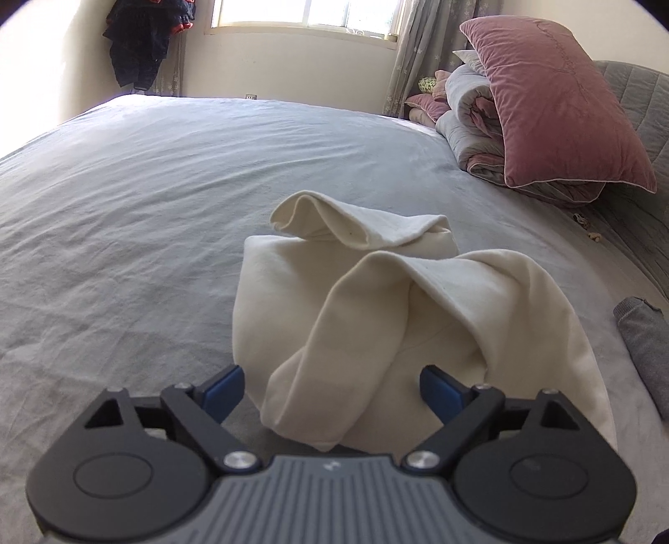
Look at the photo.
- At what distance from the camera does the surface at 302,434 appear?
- Close to 12.9 centimeters.
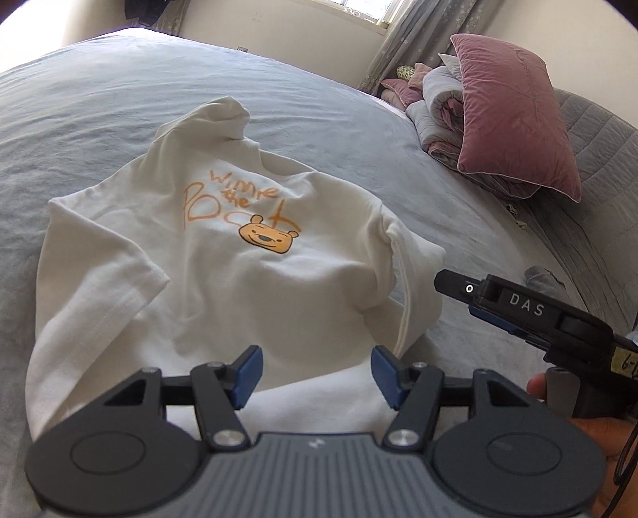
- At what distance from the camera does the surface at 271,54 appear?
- Close to 179.6 centimeters.
